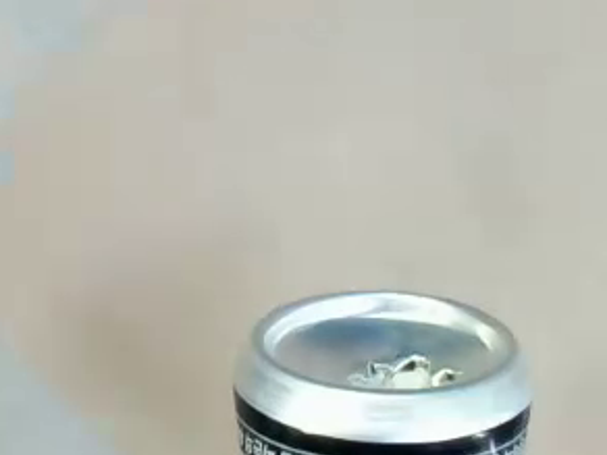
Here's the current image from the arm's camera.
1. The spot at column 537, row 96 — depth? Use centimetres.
around 29.0 cm
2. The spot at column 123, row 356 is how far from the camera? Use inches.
around 10.9 in
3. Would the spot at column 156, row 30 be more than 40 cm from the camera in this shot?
no
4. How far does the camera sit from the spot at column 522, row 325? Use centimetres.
around 30.3 cm
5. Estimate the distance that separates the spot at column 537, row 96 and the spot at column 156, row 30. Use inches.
around 5.9 in
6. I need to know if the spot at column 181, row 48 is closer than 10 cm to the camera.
no
